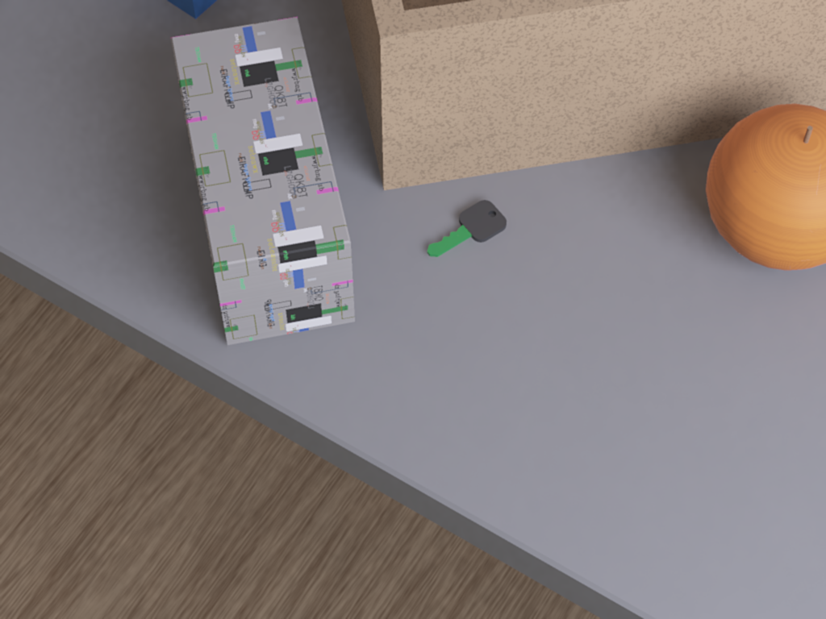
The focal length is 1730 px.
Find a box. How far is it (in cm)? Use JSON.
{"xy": [264, 180], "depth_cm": 79.8}
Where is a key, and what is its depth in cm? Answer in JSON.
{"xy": [472, 227], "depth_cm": 86.8}
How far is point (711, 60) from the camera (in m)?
0.842
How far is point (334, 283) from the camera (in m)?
0.808
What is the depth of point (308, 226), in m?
0.785
